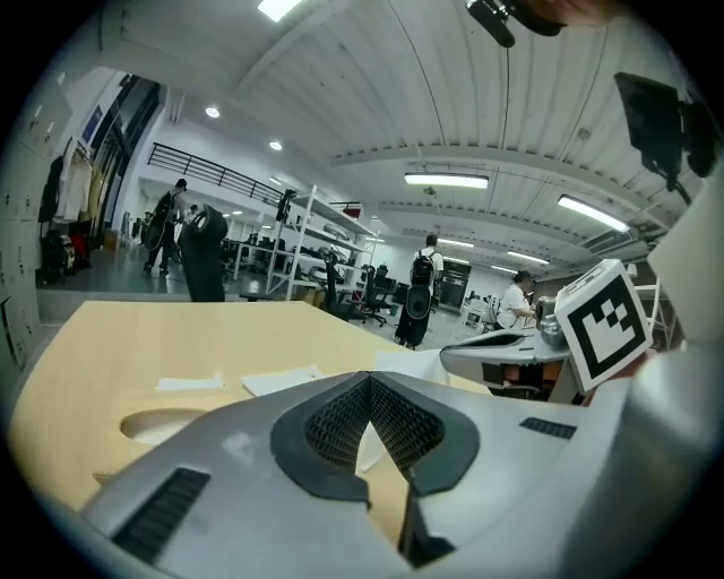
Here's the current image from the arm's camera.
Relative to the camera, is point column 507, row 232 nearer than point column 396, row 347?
No.
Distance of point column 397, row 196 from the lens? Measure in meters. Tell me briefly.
Roughly 3.56 meters from the viewpoint.
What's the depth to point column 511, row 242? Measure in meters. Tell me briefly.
That's 3.85 meters.
